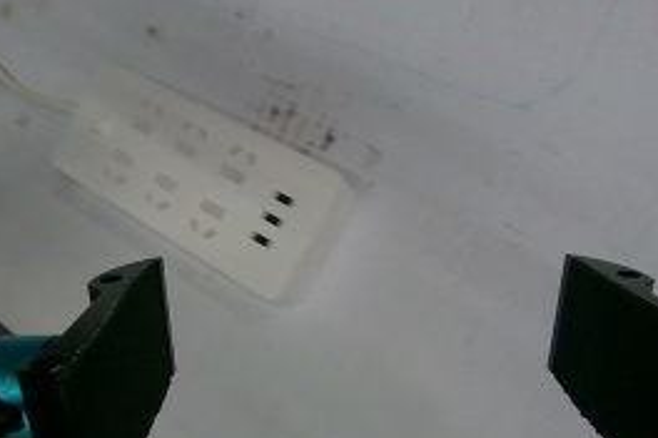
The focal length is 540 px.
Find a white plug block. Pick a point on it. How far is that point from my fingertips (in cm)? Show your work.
Where the fingertips would meet: at (351, 322), depth ≈ 11.2 cm
White plug block: at (238, 197), depth ≈ 33.7 cm
Ahead = object depth - fingertip depth = 33.7 - 11.2 = 22.5 cm
Right of the fingertips ≈ -5.2 cm
Down from the fingertips ≈ -6.4 cm
Total distance = √(ahead² + right² + down²) = √(22.5² + (-5.2)² + (-6.4)²) = 24.0 cm
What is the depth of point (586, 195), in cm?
29.5
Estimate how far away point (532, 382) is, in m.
0.292
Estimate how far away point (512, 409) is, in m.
0.294
